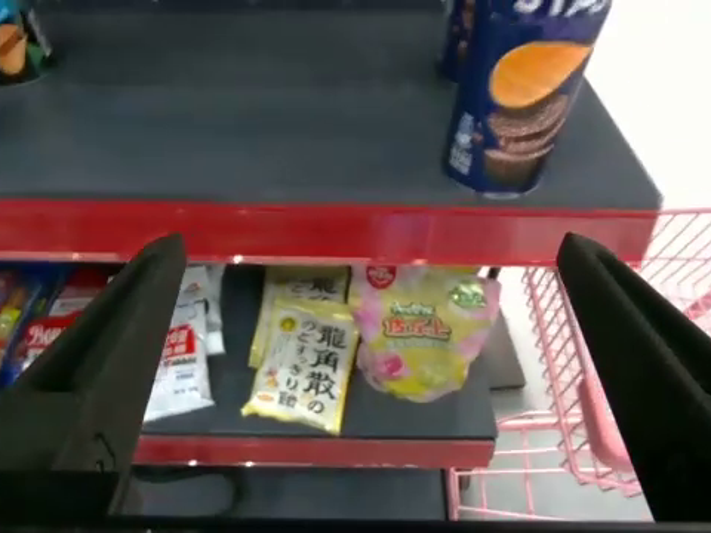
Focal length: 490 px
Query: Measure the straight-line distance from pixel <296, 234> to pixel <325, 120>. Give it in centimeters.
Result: 11.0 cm.
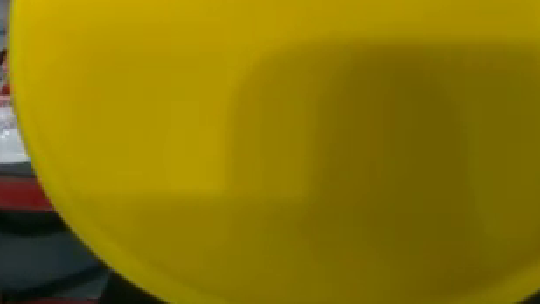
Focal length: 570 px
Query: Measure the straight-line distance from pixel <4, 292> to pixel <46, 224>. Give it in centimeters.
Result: 13.1 cm.
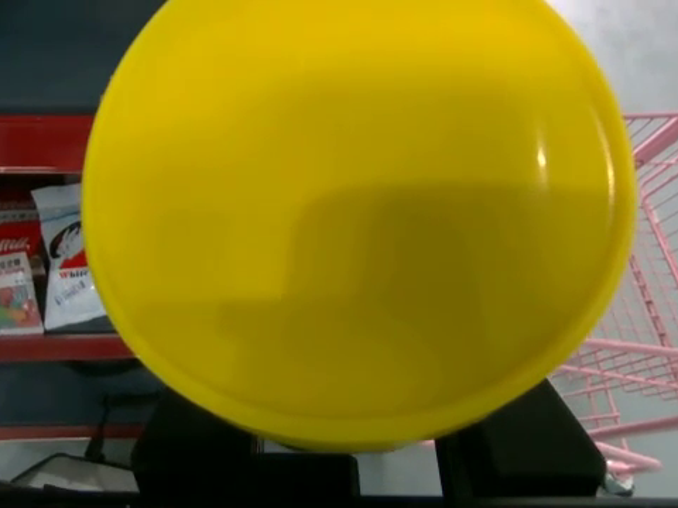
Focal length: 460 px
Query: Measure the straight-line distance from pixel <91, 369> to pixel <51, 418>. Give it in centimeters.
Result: 12.4 cm.
